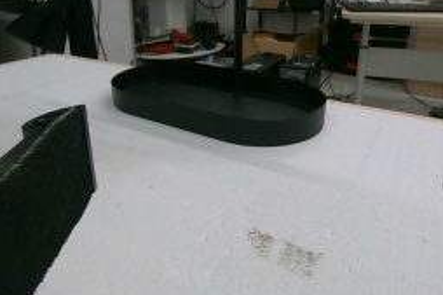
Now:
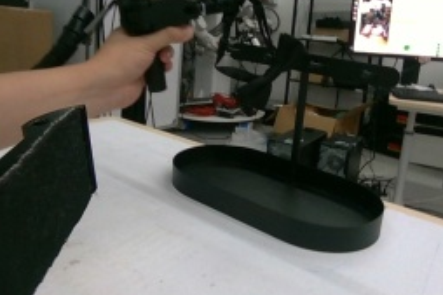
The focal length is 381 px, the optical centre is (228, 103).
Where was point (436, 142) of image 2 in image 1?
[391, 54]
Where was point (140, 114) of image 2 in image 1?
[91, 52]
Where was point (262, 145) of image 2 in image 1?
hidden
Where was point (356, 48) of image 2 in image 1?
out of view
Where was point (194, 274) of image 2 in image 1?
[132, 180]
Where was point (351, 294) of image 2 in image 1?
[291, 178]
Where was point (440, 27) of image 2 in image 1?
out of view
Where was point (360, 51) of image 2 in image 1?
out of view
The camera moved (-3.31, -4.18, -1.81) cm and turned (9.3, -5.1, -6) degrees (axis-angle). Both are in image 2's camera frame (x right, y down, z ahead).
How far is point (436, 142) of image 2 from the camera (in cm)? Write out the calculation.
Same point in image 1: (391, 54)
Lens distortion: small
With the camera's turn undone = (391, 54) rotated by (-9.3, 5.1, 6) degrees = (433, 135)
Parallax in y = 135 - 142 = -7 px, too small to triangulate
Depth ≈ 172.0 cm
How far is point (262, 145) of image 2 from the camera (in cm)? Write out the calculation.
Same point in image 1: hidden, so can't triangulate
Depth ≈ 290.4 cm
